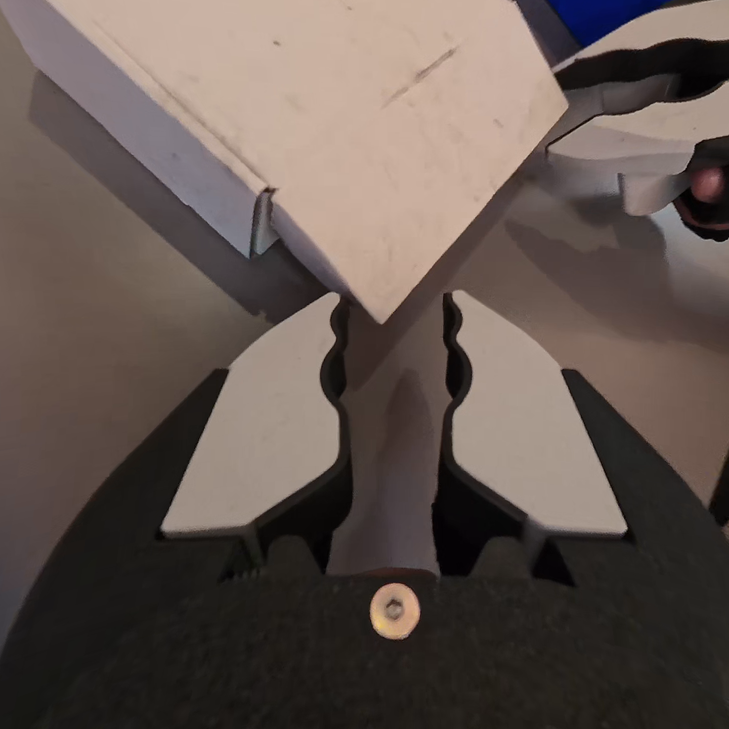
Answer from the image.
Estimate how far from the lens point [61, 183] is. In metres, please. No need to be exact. approximately 0.15m
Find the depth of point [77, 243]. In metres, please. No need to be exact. approximately 0.15m
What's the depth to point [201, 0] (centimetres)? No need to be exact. approximately 12cm
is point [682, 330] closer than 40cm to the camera yes
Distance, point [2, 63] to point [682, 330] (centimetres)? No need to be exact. approximately 35cm
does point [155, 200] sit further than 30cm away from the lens no
